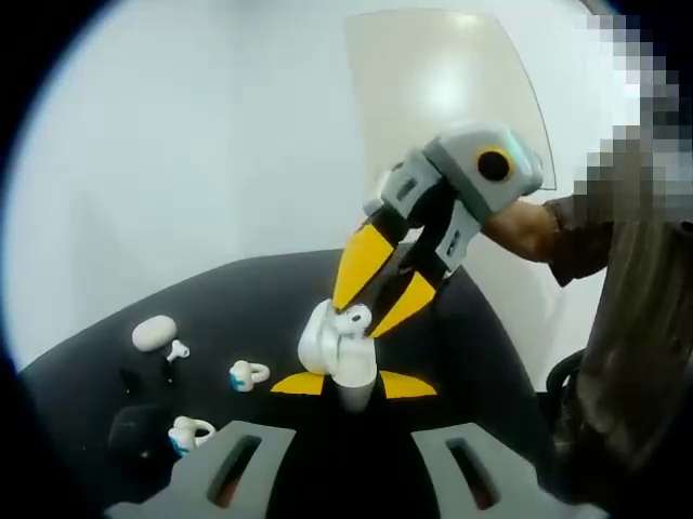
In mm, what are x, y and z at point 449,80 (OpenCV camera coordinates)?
(286, -560, 474)

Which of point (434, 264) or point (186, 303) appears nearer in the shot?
point (434, 264)

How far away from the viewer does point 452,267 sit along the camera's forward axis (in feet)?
0.495

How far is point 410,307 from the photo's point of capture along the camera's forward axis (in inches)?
5.18

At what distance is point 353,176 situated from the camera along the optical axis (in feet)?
2.060

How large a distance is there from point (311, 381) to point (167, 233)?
65.4 cm

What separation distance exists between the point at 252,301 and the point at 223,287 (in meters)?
0.155

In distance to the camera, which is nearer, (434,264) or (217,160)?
(434,264)

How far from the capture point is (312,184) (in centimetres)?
65.9

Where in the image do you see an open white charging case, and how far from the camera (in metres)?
[334,344], 0.105 metres

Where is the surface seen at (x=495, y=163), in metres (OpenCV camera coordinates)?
(0.095, -0.070, 0.123)

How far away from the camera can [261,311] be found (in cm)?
26.2

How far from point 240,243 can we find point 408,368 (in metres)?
0.799

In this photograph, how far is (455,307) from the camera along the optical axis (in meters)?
0.214

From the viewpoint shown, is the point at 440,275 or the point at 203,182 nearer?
the point at 440,275

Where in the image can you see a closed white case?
(155, 332)

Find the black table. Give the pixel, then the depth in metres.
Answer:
(217,297), 0.338 metres

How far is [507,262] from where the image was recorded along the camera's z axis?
1.860 ft

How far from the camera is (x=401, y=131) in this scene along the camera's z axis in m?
0.561

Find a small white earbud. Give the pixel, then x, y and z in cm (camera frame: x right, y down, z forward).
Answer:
(179, 349), at (-16.5, 7.8, 15.8)

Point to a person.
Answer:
[639, 303]

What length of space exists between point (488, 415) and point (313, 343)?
0.098 metres

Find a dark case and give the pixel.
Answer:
(134, 431)
